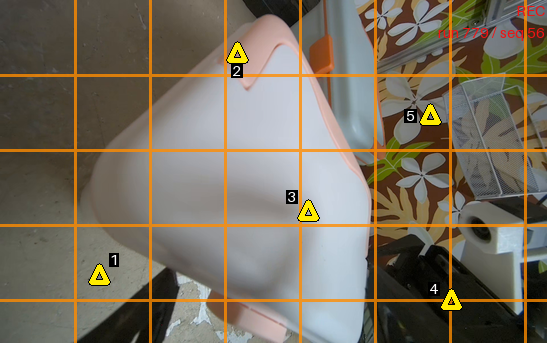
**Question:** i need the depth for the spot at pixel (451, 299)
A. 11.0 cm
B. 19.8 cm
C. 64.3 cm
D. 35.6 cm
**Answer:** B.

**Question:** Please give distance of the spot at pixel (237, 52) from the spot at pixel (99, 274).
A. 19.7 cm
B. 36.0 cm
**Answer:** A.

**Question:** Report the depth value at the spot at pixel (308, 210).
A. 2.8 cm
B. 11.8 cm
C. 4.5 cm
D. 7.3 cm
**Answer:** B.

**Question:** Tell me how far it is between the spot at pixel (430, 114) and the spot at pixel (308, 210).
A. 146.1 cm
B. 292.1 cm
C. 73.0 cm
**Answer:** C.

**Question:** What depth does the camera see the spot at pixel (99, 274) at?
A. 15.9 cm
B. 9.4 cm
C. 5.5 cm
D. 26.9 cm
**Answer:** A.

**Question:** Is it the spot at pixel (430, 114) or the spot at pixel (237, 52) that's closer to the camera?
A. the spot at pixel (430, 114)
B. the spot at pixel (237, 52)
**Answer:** B.

